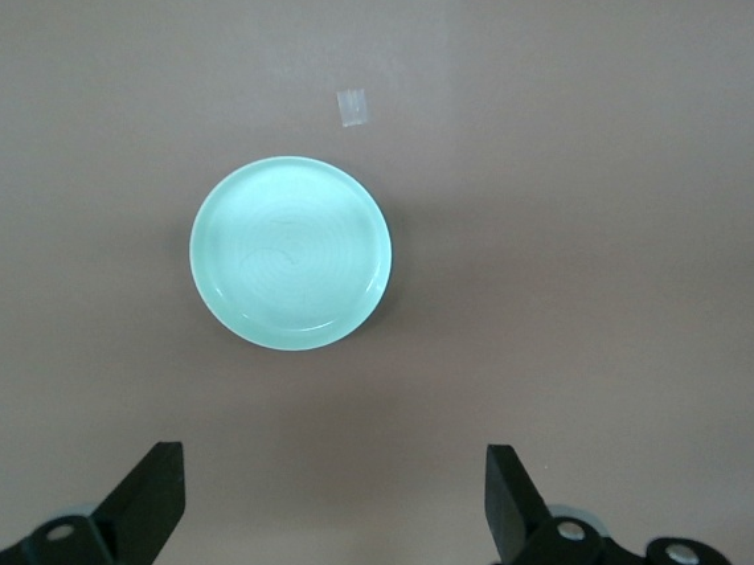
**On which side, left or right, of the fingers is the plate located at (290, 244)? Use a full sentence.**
To reach the plate, the hand has to go left.

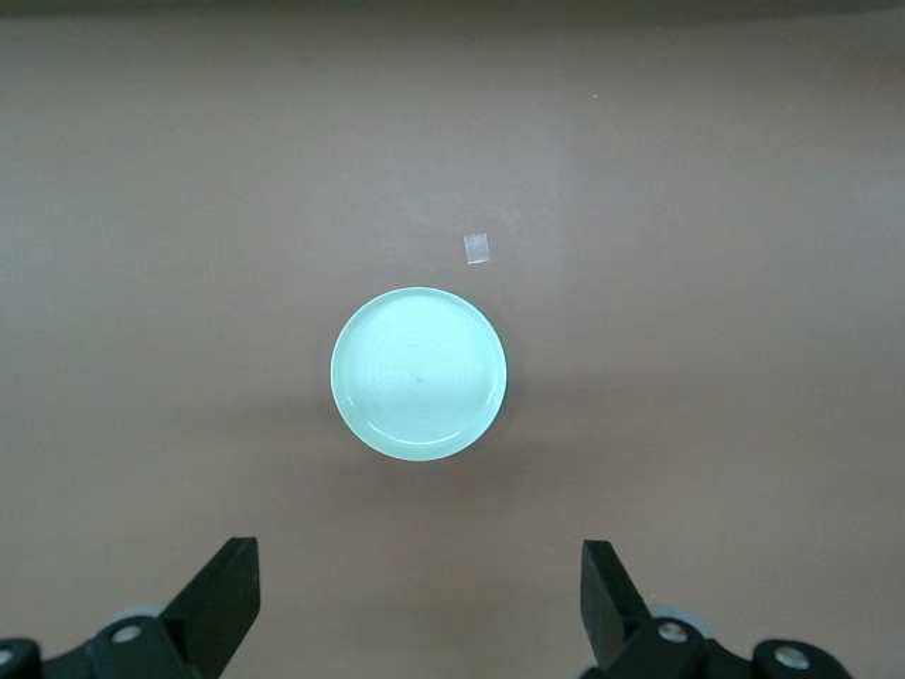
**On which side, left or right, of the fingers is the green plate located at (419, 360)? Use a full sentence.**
To reach the green plate, the hand has to go left.

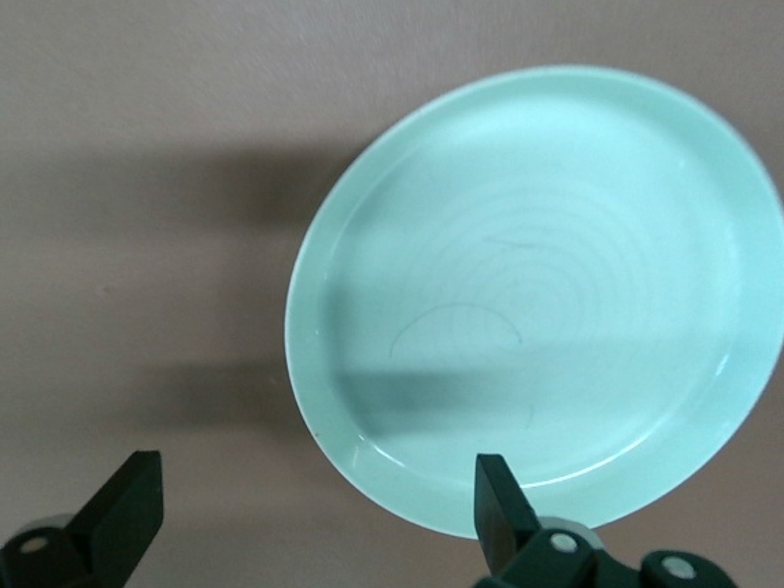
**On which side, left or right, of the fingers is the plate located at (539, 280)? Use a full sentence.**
To reach the plate, the hand has to go right.

